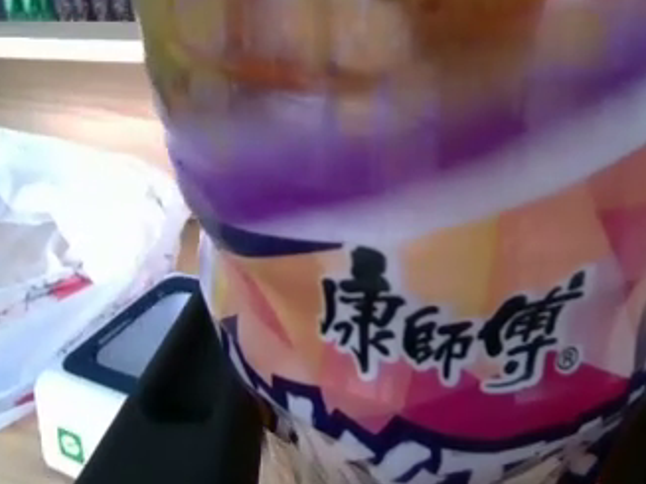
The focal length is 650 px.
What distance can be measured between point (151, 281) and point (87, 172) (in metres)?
0.163

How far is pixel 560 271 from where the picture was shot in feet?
0.207

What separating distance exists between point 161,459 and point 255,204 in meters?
0.033

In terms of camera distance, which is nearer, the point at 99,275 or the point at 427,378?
the point at 427,378

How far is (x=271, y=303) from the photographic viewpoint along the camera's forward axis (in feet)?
0.236

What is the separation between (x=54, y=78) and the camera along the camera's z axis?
76.9cm

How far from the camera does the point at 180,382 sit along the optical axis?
89mm

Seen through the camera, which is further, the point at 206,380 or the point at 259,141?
the point at 206,380

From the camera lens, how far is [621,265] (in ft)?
0.213

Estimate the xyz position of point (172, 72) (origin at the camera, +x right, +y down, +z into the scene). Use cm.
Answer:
(-1.5, -1.7, 6.6)

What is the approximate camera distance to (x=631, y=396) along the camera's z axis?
77mm

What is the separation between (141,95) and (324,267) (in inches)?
27.76

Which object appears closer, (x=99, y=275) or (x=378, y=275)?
(x=378, y=275)

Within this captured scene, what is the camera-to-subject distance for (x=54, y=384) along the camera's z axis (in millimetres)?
335

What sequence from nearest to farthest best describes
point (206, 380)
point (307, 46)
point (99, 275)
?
point (307, 46) < point (206, 380) < point (99, 275)

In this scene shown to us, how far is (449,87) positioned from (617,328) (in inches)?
1.36

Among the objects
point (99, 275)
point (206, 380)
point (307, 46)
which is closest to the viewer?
point (307, 46)

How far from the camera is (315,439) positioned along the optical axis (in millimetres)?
79

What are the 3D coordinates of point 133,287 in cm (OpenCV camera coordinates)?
(-12.9, 3.2, 46.1)

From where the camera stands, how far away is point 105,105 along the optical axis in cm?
75.6

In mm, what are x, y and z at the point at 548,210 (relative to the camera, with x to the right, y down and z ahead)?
(21, -3, 60)

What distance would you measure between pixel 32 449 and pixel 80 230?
0.248m
